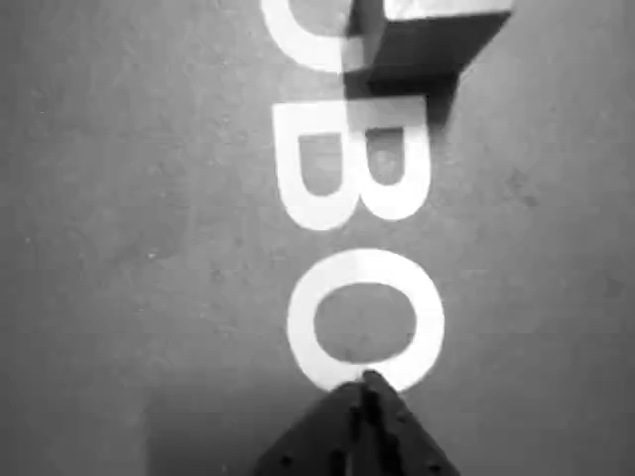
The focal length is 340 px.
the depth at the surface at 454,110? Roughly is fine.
around 9 centimetres
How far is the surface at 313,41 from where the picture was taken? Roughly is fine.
around 9 centimetres
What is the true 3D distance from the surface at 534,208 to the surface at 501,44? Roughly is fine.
around 4 centimetres
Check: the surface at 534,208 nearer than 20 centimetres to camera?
yes
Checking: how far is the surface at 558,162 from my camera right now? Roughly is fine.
around 9 centimetres
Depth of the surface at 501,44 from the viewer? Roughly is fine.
around 9 centimetres
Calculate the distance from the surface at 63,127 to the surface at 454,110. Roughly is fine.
around 10 centimetres
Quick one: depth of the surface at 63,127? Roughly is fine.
around 9 centimetres
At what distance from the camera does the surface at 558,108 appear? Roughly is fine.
around 9 centimetres
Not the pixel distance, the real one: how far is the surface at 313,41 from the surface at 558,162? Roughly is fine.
around 7 centimetres
